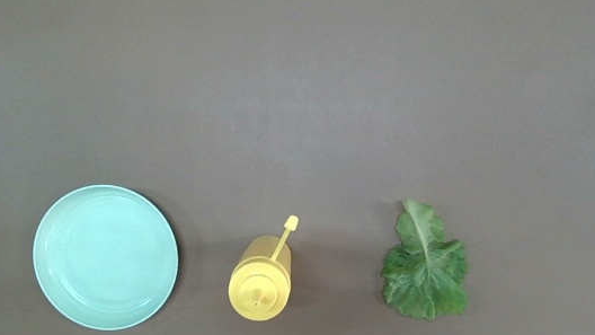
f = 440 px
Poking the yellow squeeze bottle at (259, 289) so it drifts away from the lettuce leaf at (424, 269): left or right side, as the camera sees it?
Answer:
right
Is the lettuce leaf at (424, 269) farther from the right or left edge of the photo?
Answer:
left
